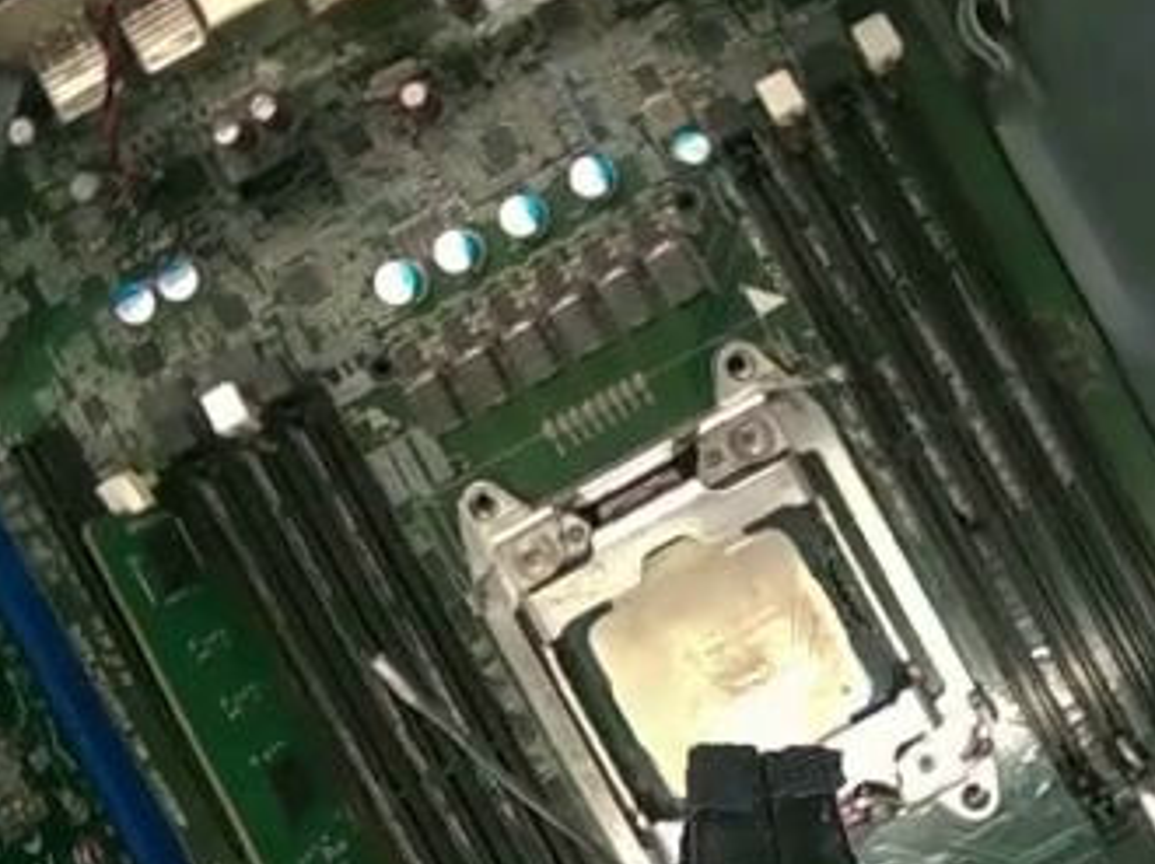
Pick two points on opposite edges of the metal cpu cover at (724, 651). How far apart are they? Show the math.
Physical size: about 7.5 cm
Opposite edges: (555, 741), (905, 556)
Size in pixels = sqrt((905 - 555)^2 + (741 - 556)^2) = 396 px
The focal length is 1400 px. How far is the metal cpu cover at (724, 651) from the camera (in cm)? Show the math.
Depth = focal length * physical size / size in pixels = 1400 * 7.5 / 396 = 26.5 cm
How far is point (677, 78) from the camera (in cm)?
26.4
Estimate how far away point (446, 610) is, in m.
0.266
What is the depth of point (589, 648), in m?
0.262
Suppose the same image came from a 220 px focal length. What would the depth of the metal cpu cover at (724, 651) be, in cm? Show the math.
Depth = focal length * physical size / size in pixels = 220 * 7.5 / 396 = 4.2 cm
